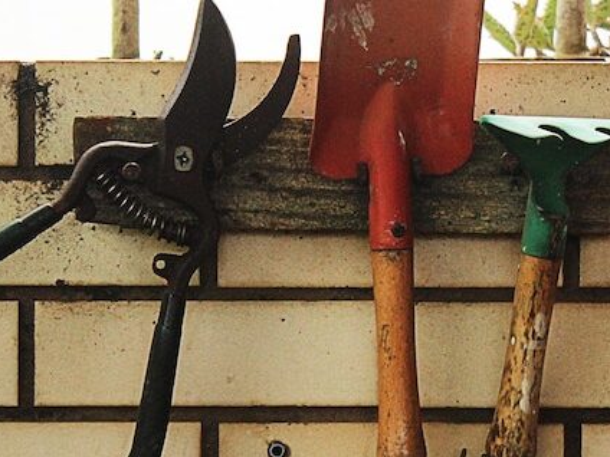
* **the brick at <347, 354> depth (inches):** 29
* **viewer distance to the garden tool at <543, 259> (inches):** 28
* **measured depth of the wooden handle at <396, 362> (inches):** 27
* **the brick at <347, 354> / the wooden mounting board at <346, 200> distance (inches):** 3
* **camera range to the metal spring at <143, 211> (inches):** 27
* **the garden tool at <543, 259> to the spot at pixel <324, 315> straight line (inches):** 4
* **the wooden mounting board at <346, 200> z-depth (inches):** 29
